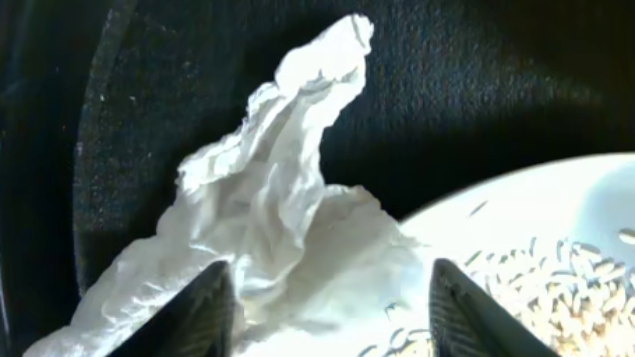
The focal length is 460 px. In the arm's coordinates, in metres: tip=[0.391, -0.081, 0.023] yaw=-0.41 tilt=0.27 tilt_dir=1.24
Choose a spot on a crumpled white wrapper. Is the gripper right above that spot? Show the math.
Crumpled white wrapper: at (285, 193)
Going straight down, the gripper lands at: (332, 248)
Offset right in the image ~ -0.011 m
Offset up in the image ~ 0.014 m
Image right, in the arm's axes = (cos(yaw), sin(yaw)) = (cos(-0.41), sin(-0.41)) = (0.917, -0.399)
Image up, in the arm's axes = (-sin(yaw), cos(yaw)) = (0.399, 0.917)
Move = offset right * image right + offset up * image up = -0.011 * (0.917, -0.399) + 0.014 * (0.399, 0.917) = (-0.005, 0.017) m
New position = tip + move = (0.391, -0.081) + (-0.005, 0.017) = (0.386, -0.064) m
Distance to move = sqrt((-0.005)**2 + 0.017**2) = 0.018 m
Lined up (within 0.02 m)? 0.018 < 0.02, so yes
